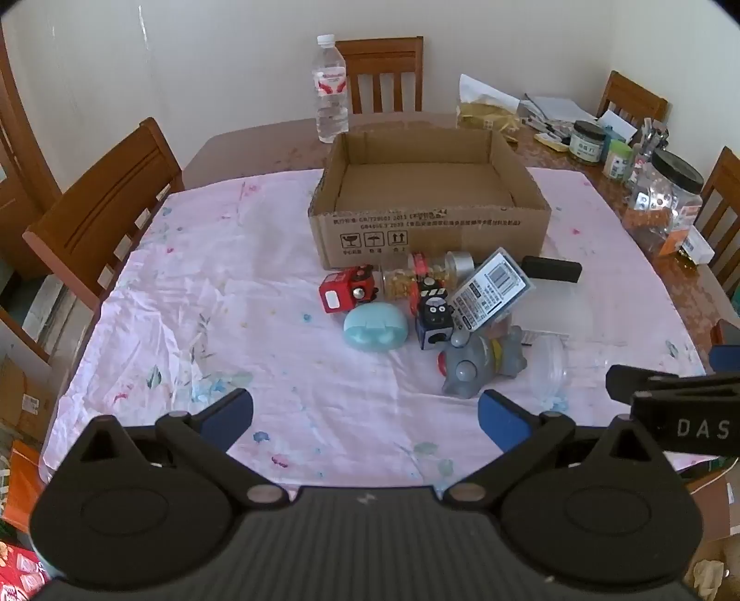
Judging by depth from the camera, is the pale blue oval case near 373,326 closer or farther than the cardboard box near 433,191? Closer
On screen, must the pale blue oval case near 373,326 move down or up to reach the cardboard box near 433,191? Up
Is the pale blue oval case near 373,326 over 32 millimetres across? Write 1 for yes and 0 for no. 1
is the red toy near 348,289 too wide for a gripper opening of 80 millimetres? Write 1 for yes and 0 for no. 0
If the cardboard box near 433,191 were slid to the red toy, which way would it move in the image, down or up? Down
